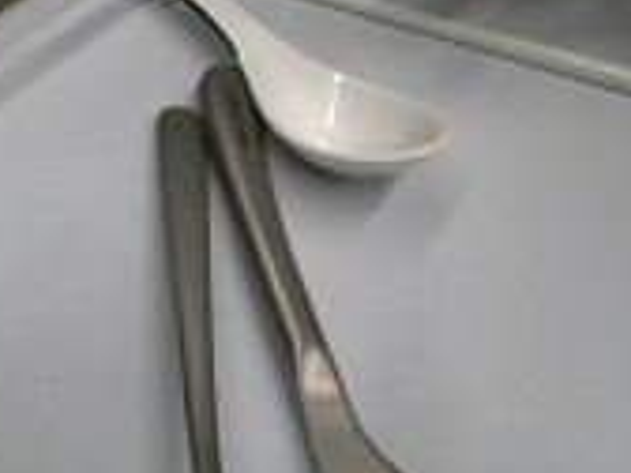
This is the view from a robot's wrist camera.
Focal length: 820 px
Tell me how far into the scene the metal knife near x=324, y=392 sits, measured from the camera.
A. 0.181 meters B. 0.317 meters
A
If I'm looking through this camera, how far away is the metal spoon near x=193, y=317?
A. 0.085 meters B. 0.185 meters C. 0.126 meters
B
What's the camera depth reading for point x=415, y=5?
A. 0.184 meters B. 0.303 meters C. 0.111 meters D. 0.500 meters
B
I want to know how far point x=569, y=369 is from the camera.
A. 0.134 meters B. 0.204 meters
B
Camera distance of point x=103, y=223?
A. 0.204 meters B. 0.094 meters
A
